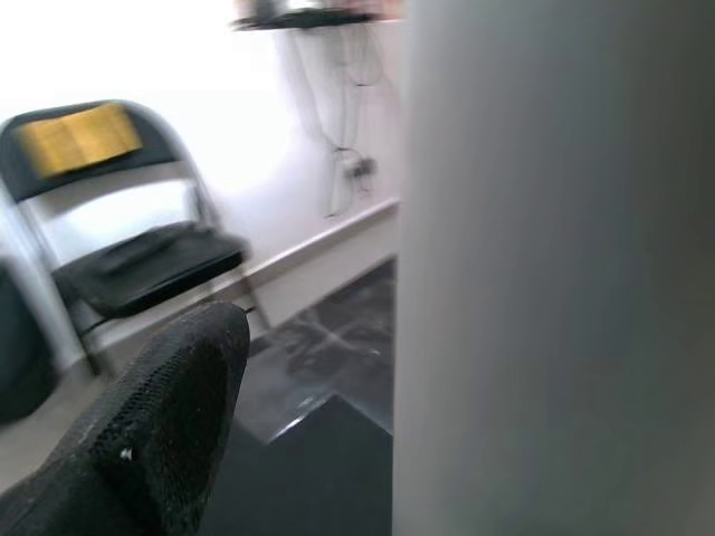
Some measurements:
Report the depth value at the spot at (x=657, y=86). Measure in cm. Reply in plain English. The distance between the lens and the spot at (x=657, y=86) is 3.1 centimetres.
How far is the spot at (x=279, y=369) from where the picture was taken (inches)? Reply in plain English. From the viewpoint of this photo, the spot at (x=279, y=369) is 10.4 inches away.
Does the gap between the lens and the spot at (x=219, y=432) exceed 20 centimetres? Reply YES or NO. NO
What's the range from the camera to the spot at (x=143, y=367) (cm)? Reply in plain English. Relative to the camera, the spot at (x=143, y=367) sits at a depth of 7.1 centimetres.
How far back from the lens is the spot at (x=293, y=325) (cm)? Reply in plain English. The distance from the camera to the spot at (x=293, y=325) is 30.0 centimetres.
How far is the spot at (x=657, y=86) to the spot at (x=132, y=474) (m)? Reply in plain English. A straight line from the spot at (x=657, y=86) to the spot at (x=132, y=474) would be 0.071 metres long.
